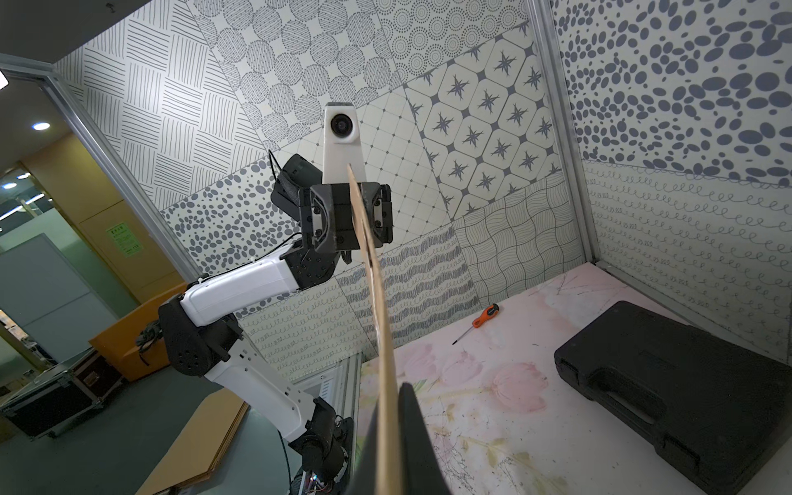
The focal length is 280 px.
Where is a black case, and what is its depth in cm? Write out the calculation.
Location: (669, 386)
Endpoints: (640, 434), (716, 337)
Apparent span = √((716 - 640)² + (434 - 337)²) = 123 px
Actual span ≈ 18.4 cm
Distance from the camera = focal length × actual span / apparent span = 280 × 18.4 / 123 = 41.9 cm
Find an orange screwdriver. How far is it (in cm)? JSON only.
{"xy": [479, 321], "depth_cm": 74.5}
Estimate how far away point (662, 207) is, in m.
0.524
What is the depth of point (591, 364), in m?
0.470
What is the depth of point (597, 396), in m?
0.454
